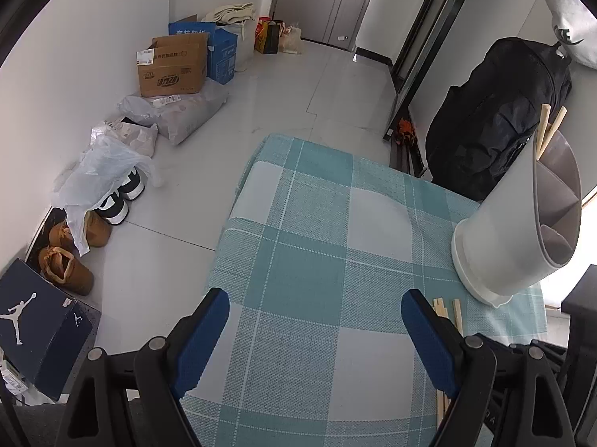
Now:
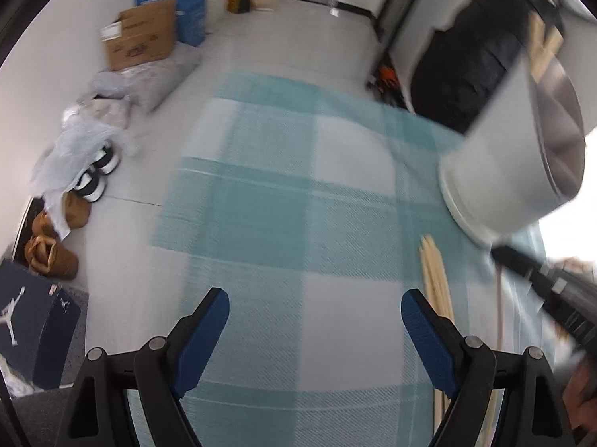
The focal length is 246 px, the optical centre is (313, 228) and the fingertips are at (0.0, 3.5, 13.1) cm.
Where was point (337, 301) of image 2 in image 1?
[363, 350]
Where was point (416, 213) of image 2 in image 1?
[430, 276]
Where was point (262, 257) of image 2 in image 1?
[303, 312]
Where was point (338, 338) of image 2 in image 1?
[362, 379]
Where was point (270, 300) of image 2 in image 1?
[309, 347]
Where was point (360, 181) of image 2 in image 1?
[384, 248]
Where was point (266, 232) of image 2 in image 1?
[306, 291]
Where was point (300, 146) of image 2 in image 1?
[335, 215]
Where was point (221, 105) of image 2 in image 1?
[265, 170]
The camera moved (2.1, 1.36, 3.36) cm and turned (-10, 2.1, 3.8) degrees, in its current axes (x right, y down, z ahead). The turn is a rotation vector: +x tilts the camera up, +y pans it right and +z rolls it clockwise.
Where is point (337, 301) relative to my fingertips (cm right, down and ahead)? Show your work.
In image 1: (363, 350)
Lens distortion: too large to triangulate
Estimated depth ≈ 14.9 cm
Right of the camera ≈ 1.5 cm
Down from the camera ≈ 4.6 cm
Offset = (right, down, depth) − fingertips = (1.5, 4.6, 14.9) − (0.0, 3.5, 13.1) = (1.5, 1.1, 1.8) cm
Is that point where the fingertips would close? maybe
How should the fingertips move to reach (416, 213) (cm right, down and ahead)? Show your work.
In image 1: (430, 276)
Lens distortion: too large to triangulate
Estimated depth ≈ 19.3 cm
Right of the camera ≈ 8.6 cm
Down from the camera ≈ -1.3 cm
Offset = (right, down, depth) − fingertips = (8.6, -1.3, 19.3) − (0.0, 3.5, 13.1) = (8.6, -4.8, 6.2) cm
Is that point where the fingertips would close? no
